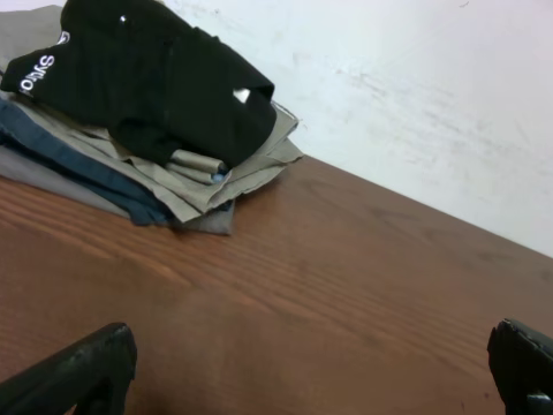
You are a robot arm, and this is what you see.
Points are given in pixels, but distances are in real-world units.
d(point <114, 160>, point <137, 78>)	7.5 cm
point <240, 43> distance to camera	54.2 cm
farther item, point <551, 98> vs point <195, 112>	point <551, 98>
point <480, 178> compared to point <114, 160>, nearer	point <114, 160>
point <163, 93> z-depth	33.9 cm
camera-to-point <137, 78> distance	34.0 cm
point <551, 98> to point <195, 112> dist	52.6 cm
